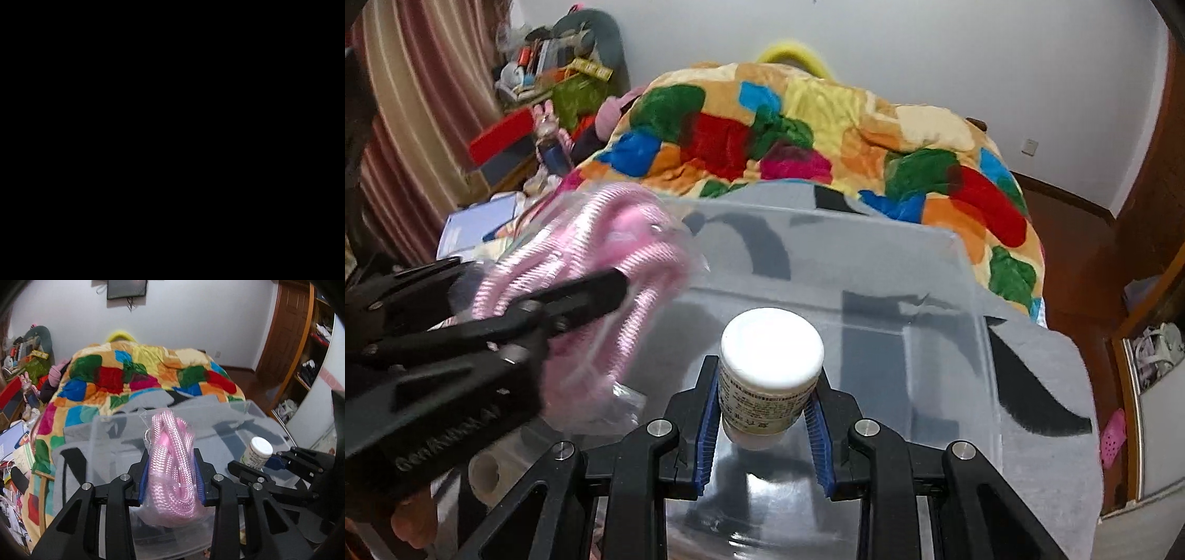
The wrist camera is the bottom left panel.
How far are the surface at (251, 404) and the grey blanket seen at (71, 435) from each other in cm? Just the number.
45.5

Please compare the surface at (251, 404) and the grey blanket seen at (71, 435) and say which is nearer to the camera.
surface at (251, 404)

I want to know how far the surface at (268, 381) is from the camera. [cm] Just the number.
171.0

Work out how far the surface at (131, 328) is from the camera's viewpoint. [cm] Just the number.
115.8

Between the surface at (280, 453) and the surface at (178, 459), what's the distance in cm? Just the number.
13.2

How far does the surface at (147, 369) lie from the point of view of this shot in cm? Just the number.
64.2

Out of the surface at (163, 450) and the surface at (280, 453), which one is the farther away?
surface at (280, 453)

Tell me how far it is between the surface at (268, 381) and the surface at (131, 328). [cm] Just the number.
214.4

